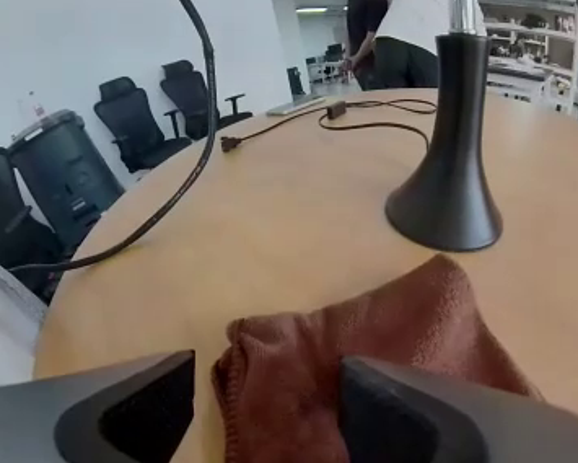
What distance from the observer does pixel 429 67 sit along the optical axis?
2.998 feet

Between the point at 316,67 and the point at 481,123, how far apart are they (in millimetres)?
5614

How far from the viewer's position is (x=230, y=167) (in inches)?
13.72

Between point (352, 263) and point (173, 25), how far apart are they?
272.7cm

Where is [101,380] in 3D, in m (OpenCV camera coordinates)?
(-0.053, 0.043, 0.052)

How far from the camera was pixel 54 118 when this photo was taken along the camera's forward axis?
1.146 meters

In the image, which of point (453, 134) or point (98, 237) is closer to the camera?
point (453, 134)

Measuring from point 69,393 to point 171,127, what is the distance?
2.482m

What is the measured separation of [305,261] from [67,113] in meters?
2.011

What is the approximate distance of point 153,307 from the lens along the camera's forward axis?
158mm

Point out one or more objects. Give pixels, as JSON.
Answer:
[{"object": "cloth", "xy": [315, 390]}]

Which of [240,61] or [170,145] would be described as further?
[240,61]

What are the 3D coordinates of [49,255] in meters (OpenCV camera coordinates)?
(-1.210, 0.115, 0.922)

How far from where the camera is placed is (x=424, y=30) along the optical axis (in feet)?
2.762

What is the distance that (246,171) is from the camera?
0.321 meters

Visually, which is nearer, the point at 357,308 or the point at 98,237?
the point at 357,308

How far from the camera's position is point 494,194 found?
0.616 ft

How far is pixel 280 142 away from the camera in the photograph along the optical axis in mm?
392
